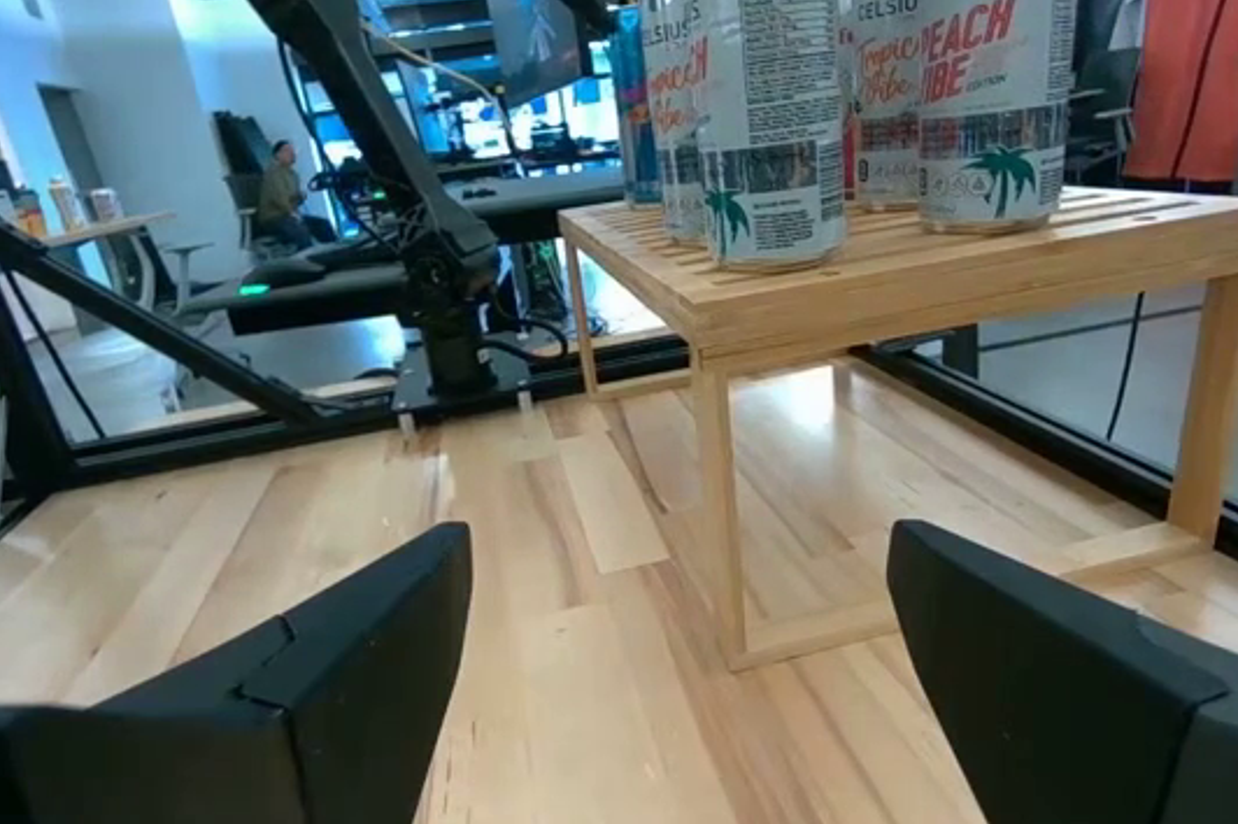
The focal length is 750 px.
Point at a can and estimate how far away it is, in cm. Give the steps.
Position in the image: (999, 38)
Edge pixels: (920, 114), (1066, 114)
Span in pixels = 1066 - 920 = 146 px
True span ≈ 5.6 cm
Distance = focal length × true span / span in pixels = 750 × 5.6 / 146 = 28.8 cm
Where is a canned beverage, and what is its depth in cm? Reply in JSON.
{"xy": [885, 98], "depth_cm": 37.9}
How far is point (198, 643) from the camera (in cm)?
41.1
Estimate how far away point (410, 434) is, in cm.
66.0
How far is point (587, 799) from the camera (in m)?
0.283
